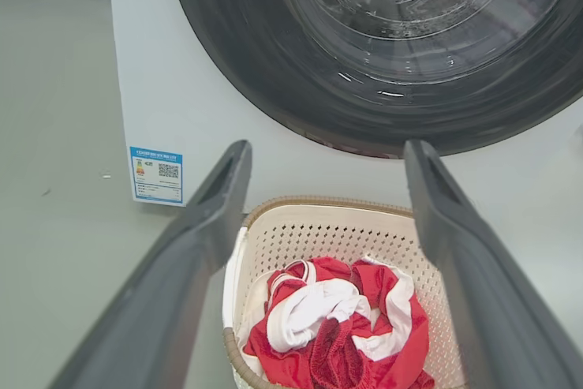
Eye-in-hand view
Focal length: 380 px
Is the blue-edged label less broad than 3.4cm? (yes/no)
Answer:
no
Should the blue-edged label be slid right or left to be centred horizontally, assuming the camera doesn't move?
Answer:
right
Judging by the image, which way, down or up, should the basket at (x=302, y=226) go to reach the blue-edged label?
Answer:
up
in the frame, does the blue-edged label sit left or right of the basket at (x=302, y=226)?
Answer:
left
